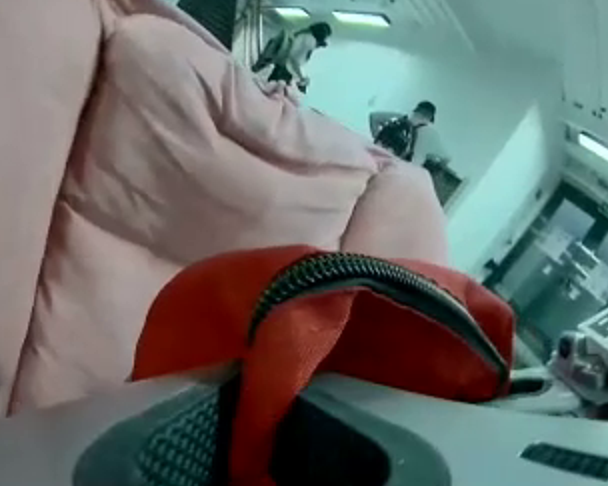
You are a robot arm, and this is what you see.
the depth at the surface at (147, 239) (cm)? 26.2
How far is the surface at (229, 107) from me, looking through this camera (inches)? 10.3
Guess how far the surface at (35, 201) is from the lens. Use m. 0.166
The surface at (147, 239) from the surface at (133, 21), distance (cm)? 20.8
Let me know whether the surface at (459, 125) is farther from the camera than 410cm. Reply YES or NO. NO
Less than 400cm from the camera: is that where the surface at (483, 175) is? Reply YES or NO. YES
